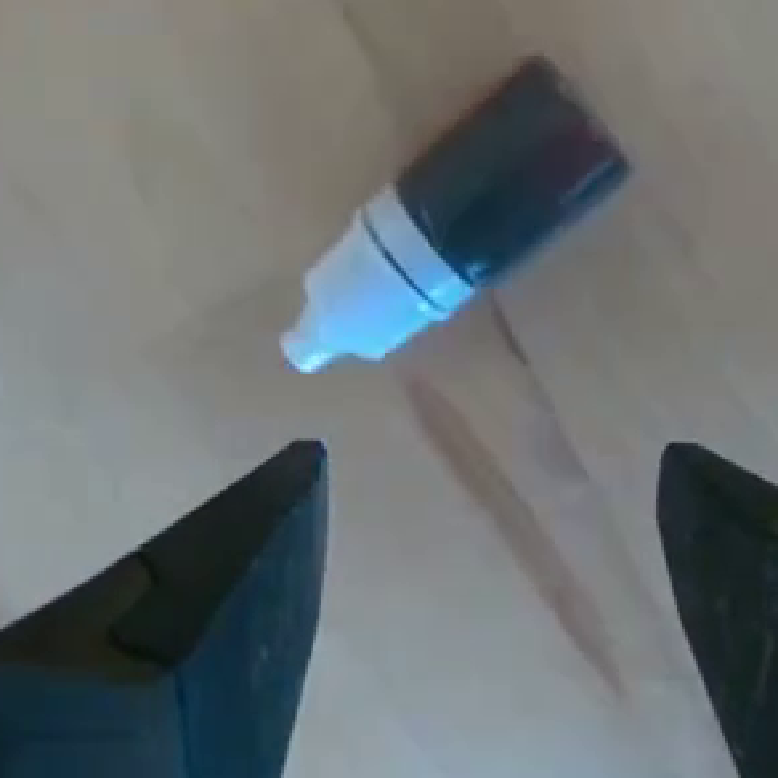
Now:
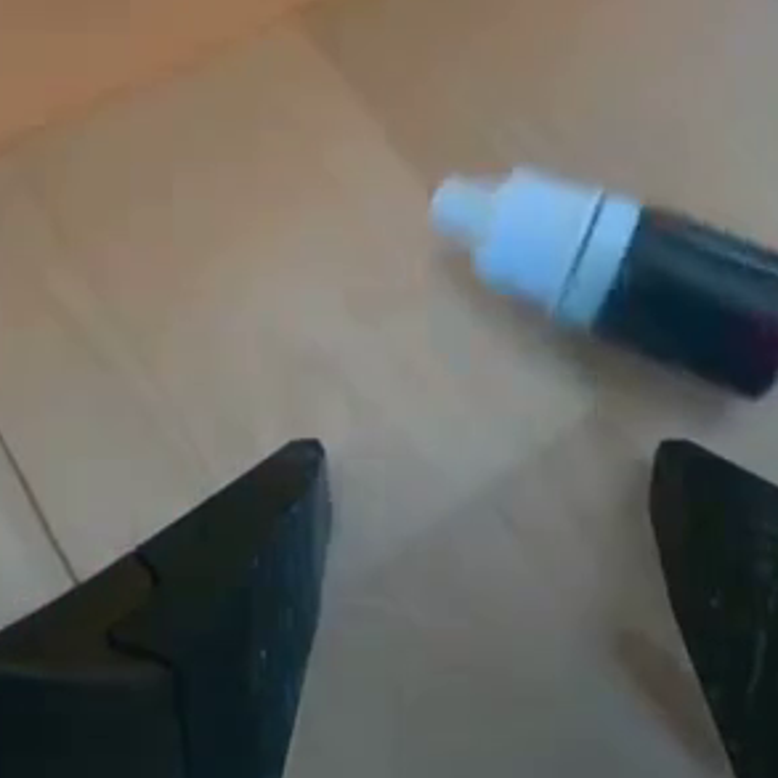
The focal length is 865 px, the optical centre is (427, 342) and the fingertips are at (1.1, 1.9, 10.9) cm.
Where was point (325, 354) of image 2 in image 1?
[170, 124]
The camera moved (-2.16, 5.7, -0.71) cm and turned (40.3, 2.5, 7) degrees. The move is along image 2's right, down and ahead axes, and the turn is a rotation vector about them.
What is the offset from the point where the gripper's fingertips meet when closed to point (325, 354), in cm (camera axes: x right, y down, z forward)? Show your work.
Match in image 1: (170, 124)
Lens distortion: small
Without the rotation = (170, 124) rotated by (-40.3, -2.5, -7) degrees = (114, 809)
Parallax in y = 809 - 354 = 455 px
Pixels from centre = 809 - 342 = 467 px
Depth = (focal length * move down - pixels from centre * move ahead) / parallax = (865 * 5.7 - 467 * (-0.71)) / 455 = (4930.5 - (-331.57)) / 455 = 5262.07 / 455 = 11.6 cm
Right of the camera = (x - centre x) * depth / focal length = (325 - 427) * 11.6 / 865 = -1.4 cm
Down from the camera = (y - centre y) * depth / focal length = (354 - 342) * 11.6 / 865 = 0.2 cm
Offset = (right, down, depth) - fingertips = (-1.4, 0.2, 11.6) - (1.1, 1.9, 10.9) = (-2.5, -1.7, 0.7) cm
Between the fingers? maybe
